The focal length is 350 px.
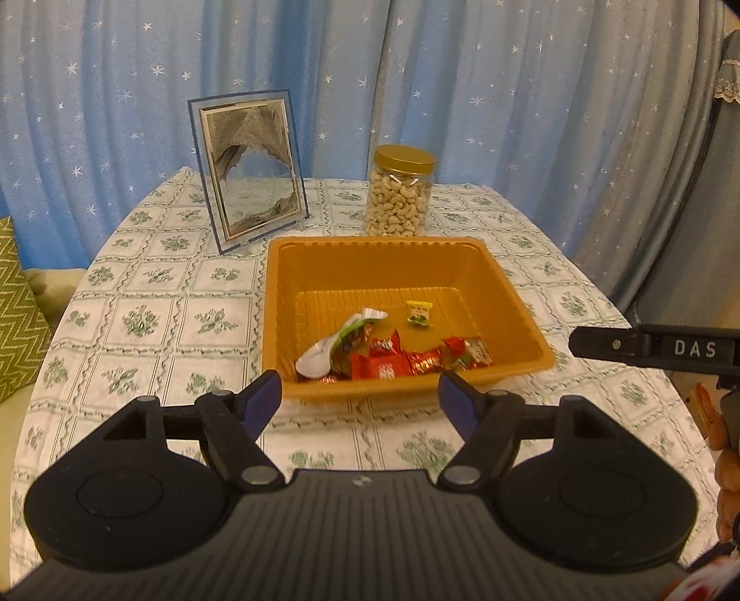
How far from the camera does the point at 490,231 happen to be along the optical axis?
605 millimetres

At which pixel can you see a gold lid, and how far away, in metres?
(404, 159), 0.462 metres

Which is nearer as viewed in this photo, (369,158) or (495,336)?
(495,336)

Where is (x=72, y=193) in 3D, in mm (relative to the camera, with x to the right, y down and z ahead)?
(-737, -254, 619)

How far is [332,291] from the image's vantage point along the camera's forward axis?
0.427 meters

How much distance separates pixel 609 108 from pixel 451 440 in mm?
967

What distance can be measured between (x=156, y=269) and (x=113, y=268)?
0.077 meters

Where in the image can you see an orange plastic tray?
[278,301]

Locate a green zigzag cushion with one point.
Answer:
(19, 305)

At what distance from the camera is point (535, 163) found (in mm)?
865

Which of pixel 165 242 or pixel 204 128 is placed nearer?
pixel 204 128

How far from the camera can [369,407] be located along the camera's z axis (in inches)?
12.26

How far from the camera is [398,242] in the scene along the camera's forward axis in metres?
0.413

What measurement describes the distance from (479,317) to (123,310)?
44.5cm

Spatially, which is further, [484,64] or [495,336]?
[484,64]

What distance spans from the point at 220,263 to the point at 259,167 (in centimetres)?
14.9

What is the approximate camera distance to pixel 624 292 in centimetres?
115.1

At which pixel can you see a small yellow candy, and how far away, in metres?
[419,315], 0.395 metres

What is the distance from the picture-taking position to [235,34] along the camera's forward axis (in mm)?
523

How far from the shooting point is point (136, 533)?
0.037 m

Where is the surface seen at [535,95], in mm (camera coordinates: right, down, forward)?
(469, -530, 732)
